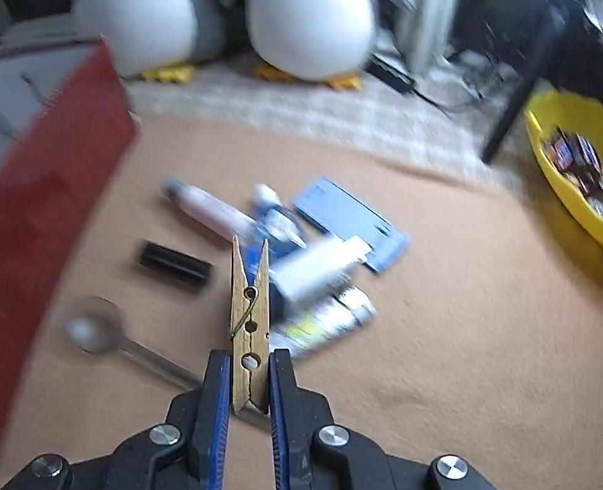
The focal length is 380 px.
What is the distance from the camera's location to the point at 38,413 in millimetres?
185

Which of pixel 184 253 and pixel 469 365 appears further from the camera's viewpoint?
pixel 184 253

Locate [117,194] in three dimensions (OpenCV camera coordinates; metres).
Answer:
(-0.145, -0.041, 0.278)

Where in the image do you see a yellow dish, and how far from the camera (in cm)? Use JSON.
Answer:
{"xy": [552, 155], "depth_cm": 28.2}

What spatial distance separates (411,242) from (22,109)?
1.207 ft

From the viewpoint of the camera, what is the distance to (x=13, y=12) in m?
0.45

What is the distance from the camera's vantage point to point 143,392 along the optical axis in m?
0.20

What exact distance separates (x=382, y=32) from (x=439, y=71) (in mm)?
81

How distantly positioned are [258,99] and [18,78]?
228 millimetres

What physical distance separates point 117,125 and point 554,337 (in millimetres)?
376

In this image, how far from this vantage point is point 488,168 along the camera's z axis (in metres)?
0.31

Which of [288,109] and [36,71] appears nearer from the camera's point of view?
[36,71]

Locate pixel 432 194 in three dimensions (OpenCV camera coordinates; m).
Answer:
(0.105, -0.040, 0.292)

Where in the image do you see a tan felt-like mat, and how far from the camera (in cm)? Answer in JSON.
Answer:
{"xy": [465, 341], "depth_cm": 23.0}

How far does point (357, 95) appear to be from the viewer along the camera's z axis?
0.36 m

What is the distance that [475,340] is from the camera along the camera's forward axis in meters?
0.23

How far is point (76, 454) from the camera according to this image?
0.17m

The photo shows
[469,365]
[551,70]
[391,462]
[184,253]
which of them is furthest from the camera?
[551,70]

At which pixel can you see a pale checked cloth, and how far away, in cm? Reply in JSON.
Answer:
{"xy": [309, 111], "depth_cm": 34.0}

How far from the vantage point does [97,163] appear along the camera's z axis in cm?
25.9
